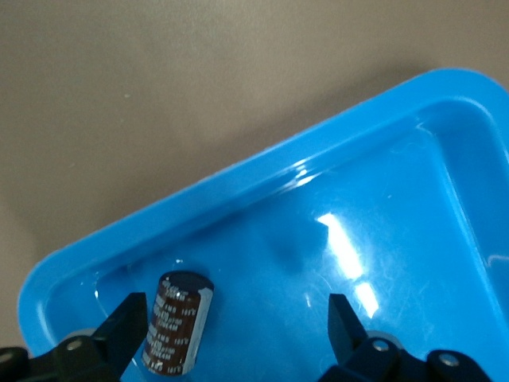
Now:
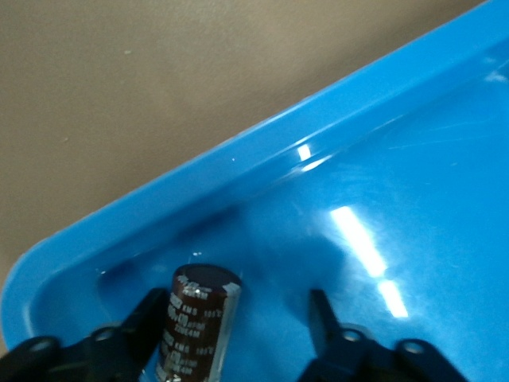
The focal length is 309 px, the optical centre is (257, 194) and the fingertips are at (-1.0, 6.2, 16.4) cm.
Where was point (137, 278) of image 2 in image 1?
[128, 281]
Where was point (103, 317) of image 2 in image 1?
[100, 312]
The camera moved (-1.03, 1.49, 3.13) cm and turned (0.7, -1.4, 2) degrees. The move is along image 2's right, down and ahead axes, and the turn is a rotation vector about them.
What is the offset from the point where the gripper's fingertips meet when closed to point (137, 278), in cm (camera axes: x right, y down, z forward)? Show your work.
In image 1: (128, 281)
Lens distortion: small, but the point shifts too little to triangulate reliably
Depth ≈ 14.6 cm
Right of the camera = (x − centre x) × depth ÷ focal length = (137 − 257) × 14.6 ÷ 309 = -5.7 cm
Down from the camera = (y − centre y) × depth ÷ focal length = (278 − 194) × 14.6 ÷ 309 = 4.0 cm
From the fingertips = (right, down, depth) − fingertips = (-5.7, 4.0, 14.6) − (-1.0, 6.2, 16.4) = (-4.7, -2.2, -1.8) cm
Between the fingers? no
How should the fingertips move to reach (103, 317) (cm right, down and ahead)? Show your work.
In image 1: (100, 312)
Lens distortion: small, but the point shifts too little to triangulate reliably
Depth ≈ 14.5 cm
Right of the camera = (x − centre x) × depth ÷ focal length = (103 − 257) × 14.5 ÷ 309 = -7.2 cm
Down from the camera = (y − centre y) × depth ÷ focal length = (317 − 194) × 14.5 ÷ 309 = 5.8 cm
From the fingertips = (right, down, depth) − fingertips = (-7.2, 5.8, 14.5) − (-1.0, 6.2, 16.4) = (-6.2, -0.4, -1.9) cm
Between the fingers? no
